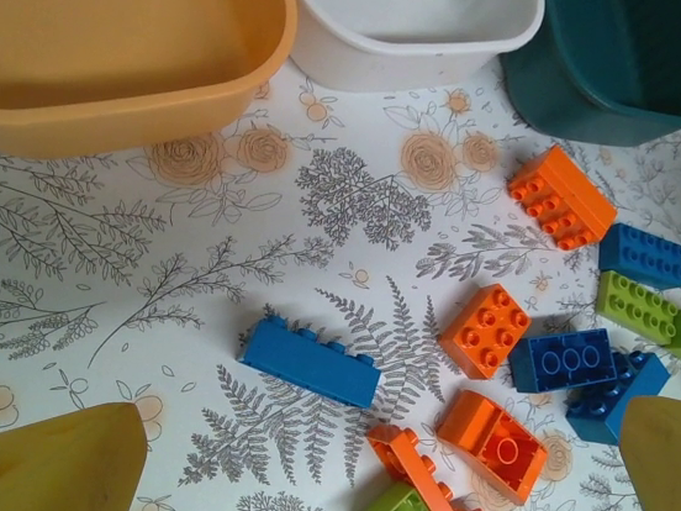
the orange tub at (110, 47) camera depth - 0.248 meters
tool-frame planar fingertip move to the white tub at (397, 19) - 0.014 meters to the right / 0.068 meters up
the orange tub at (110, 47) offset left or right of the jaws - 0.140 meters to the left
L/R offset from the gripper to the blue lego at (321, 368) - 0.026 meters to the left
finger-to-blue brick at (649, 259) gap - 0.312 meters
remaining stroke from the jaw tips to the blue lego at (321, 368) - 0.105 meters
the orange tub at (110, 47) height off gripper centerline, wrist view - 0.056 meters up
